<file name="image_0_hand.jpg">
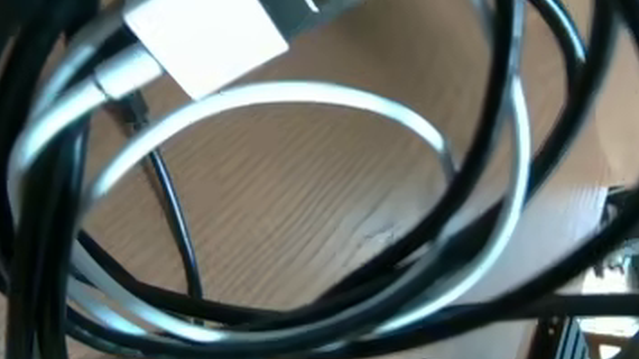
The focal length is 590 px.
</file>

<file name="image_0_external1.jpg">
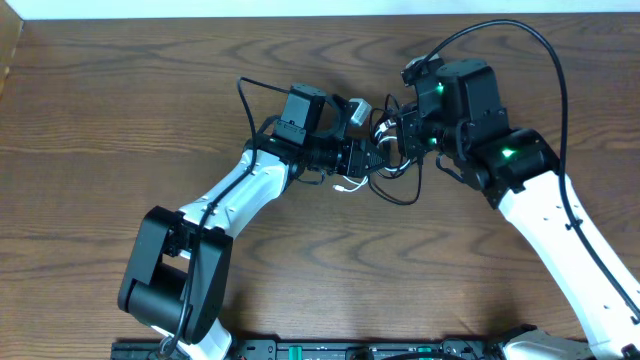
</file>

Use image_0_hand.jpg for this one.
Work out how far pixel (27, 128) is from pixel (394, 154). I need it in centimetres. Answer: Close to 32 cm.
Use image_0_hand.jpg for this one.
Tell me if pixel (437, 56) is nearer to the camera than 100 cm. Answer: yep
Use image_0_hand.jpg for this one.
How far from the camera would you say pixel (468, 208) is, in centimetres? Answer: Pixel (468, 208) sits about 46 cm away.
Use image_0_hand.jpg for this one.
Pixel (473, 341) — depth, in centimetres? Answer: 43 cm, roughly.
